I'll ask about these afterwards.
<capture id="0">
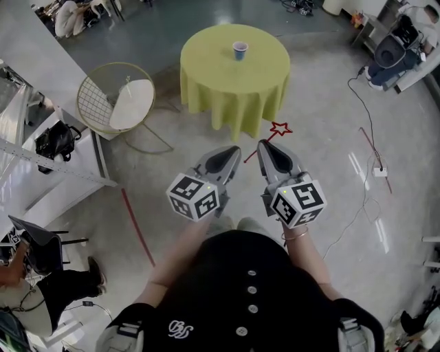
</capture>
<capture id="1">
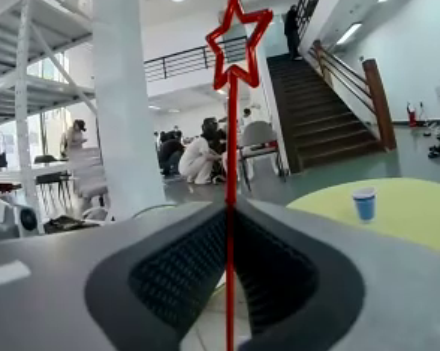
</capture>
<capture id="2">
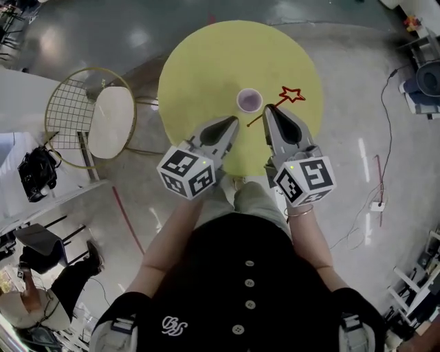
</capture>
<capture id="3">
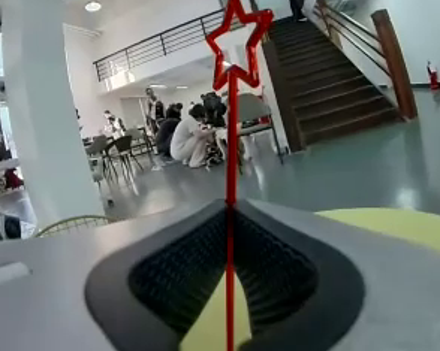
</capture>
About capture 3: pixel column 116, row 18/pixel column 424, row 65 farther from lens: pixel column 116, row 18
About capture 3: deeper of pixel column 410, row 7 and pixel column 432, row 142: pixel column 410, row 7
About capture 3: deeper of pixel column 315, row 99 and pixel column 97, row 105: pixel column 97, row 105
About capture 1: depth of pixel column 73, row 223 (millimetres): 1135
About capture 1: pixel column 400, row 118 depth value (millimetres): 3752
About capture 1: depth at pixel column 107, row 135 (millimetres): 1126
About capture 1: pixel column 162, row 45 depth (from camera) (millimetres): 6455
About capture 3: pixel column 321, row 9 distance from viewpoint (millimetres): 3193
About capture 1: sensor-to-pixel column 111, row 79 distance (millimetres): 1059
